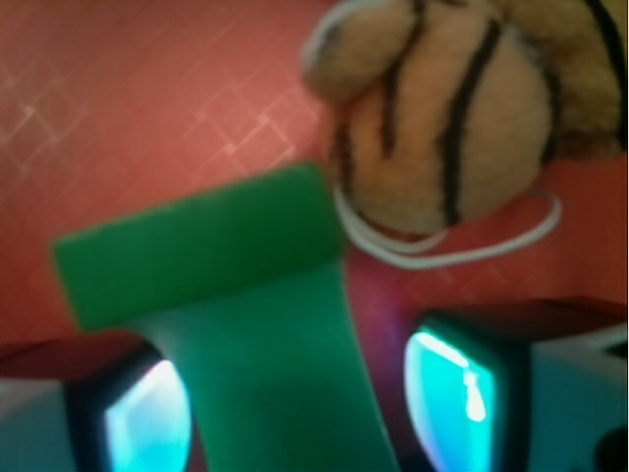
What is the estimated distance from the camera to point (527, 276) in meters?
0.069

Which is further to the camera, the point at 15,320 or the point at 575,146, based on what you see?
the point at 15,320

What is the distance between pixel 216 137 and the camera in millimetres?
63

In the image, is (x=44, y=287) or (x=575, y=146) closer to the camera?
(x=575, y=146)

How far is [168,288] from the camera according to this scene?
0.034m

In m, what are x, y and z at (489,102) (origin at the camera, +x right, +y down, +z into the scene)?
(0.021, -0.015, 0.034)

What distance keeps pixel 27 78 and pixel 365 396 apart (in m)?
0.090

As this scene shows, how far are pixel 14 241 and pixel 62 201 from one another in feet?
0.045

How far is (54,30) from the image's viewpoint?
0.061 m

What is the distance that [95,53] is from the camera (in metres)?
0.061

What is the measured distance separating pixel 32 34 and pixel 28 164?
2.8cm

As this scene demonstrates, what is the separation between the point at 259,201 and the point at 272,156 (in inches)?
1.28

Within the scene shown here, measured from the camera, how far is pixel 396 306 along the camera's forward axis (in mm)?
67

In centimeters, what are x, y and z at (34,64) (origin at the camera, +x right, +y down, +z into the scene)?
(-5.5, -3.7, 6.1)

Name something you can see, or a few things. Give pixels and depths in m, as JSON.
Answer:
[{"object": "striped toy", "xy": [463, 107], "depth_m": 0.034}, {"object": "block", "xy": [237, 316], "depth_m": 0.049}]

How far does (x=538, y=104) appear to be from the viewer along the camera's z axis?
0.034 meters

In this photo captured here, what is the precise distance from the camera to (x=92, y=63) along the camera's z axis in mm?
61

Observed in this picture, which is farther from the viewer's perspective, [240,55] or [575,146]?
[240,55]
